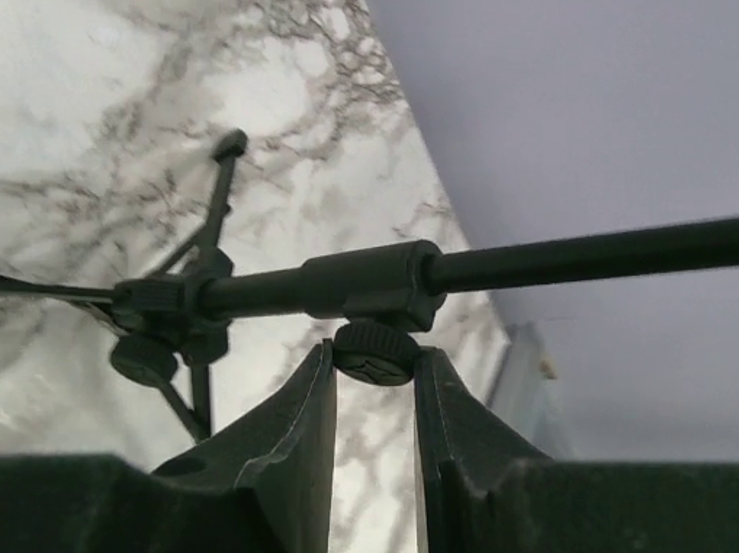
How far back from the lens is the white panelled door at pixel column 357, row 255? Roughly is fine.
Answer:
I can't see the white panelled door here.
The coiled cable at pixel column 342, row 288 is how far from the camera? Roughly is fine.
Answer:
I can't tell, because I don't see any coiled cable.
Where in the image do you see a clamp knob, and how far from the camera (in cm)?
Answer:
column 376, row 349, 13 cm
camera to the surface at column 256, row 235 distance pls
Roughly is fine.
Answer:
Approximately 31 cm
